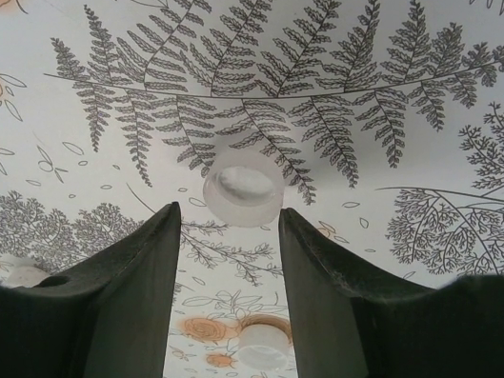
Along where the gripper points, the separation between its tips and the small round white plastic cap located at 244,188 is 16 millimeters.
